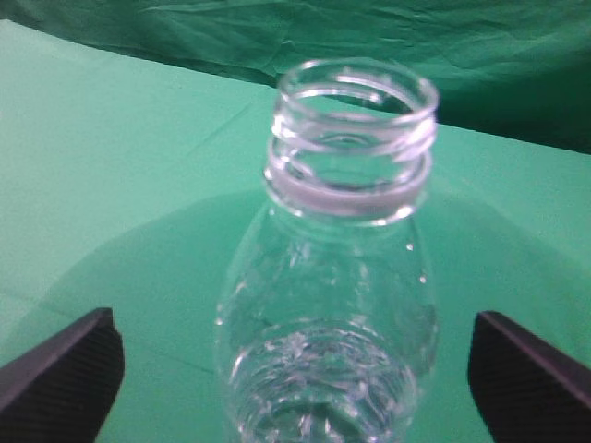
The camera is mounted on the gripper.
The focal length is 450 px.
Input: is the spot at pixel (85, 17) further away than 1 meter from cam
Output: No.
Input: How far is the bottle seen at (347, 231) located from the spot at pixel (542, 304)? Answer in a sentence.
Output: As the crow flies, the bottle seen at (347, 231) to the spot at pixel (542, 304) is 0.130 meters.
Input: What's the z-distance of the spot at pixel (332, 296) from the camera? Answer in a sentence.
Output: The distance from the camera to the spot at pixel (332, 296) is 0.277 meters.
